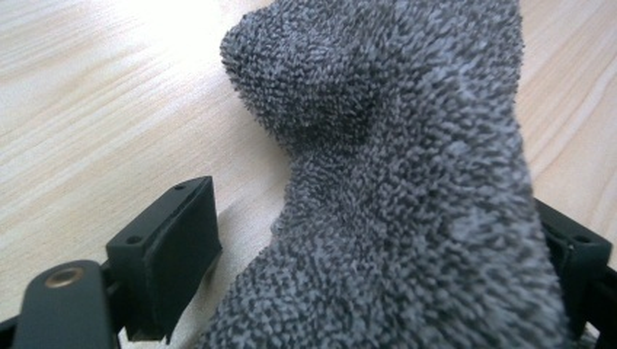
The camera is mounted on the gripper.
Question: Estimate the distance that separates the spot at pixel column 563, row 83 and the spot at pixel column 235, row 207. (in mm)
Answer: 158

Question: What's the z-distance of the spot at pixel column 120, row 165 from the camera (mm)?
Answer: 117

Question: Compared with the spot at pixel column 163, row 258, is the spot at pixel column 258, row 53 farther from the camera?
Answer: Yes.

